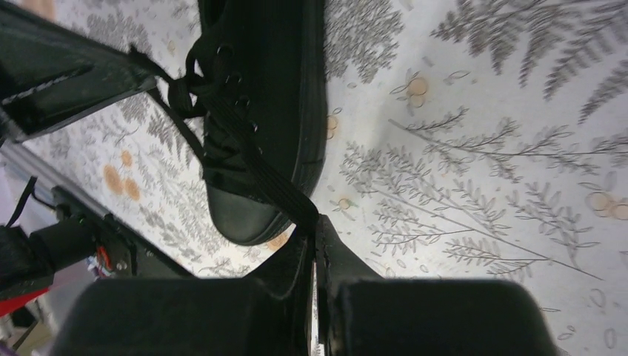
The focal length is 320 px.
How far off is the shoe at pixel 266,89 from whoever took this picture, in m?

0.188 m

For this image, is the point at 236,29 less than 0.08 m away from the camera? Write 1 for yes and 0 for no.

0

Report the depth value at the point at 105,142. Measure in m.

0.380 m

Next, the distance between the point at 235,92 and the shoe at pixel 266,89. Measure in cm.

2.1 cm

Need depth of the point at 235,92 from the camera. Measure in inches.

7.6 in

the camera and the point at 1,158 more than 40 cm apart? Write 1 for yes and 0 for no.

1

